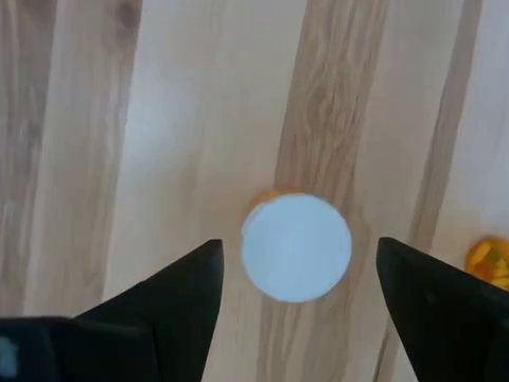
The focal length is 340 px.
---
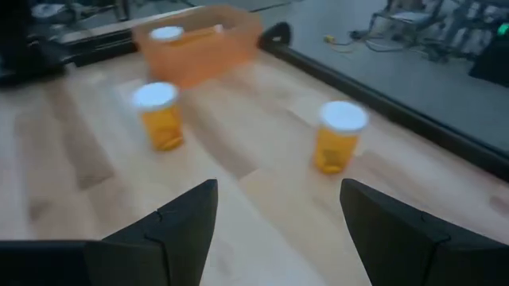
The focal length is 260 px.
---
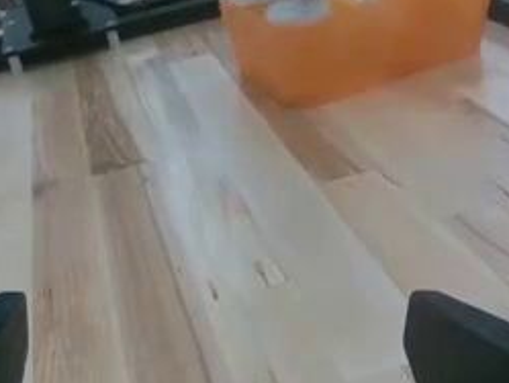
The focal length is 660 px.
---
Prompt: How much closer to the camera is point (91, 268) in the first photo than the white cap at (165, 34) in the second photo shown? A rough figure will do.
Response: 17cm

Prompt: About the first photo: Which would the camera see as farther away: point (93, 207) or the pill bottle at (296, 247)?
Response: point (93, 207)

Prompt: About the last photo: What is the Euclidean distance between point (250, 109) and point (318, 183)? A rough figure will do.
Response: 13cm

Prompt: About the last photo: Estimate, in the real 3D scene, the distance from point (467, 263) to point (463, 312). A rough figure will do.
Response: 25cm

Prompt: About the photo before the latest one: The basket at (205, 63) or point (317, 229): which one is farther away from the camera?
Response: the basket at (205, 63)

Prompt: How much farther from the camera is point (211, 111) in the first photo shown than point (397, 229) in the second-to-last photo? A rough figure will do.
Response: 13cm

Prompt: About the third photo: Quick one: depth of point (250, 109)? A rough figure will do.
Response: 52cm

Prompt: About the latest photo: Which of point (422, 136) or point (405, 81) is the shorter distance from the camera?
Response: point (422, 136)

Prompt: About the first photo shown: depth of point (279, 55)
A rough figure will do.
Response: 20cm

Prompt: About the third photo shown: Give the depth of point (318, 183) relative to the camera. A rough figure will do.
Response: 41cm

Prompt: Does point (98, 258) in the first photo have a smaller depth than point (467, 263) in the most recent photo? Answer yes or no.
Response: yes

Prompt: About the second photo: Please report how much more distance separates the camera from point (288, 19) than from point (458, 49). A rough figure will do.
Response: 75cm

